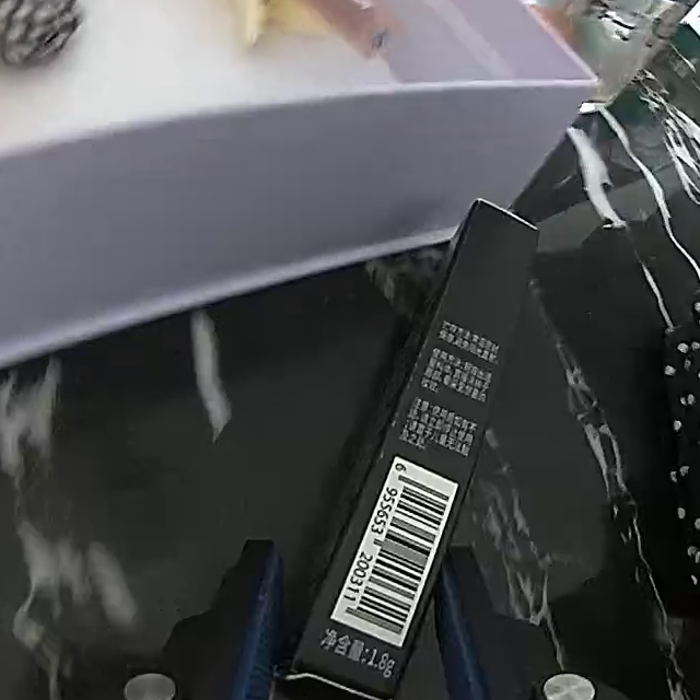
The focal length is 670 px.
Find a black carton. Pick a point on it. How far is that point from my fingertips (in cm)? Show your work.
Where the fingertips would meet: pixel (349, 564), depth ≈ 13.1 cm
Black carton: pixel (369, 598), depth ≈ 10.1 cm
Ahead = object depth - fingertip depth = 10.1 - 13.1 = -3.0 cm
Right of the fingertips ≈ 0.3 cm
Down from the fingertips ≈ -0.2 cm
Distance = sqrt(ahead^2 + right^2 + down^2) = sqrt((-3.0)^2 + 0.3^2 + (-0.2)^2) = 3.0 cm
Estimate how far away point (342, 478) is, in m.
0.143
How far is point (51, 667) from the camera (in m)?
0.107
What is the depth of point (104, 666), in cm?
11.0
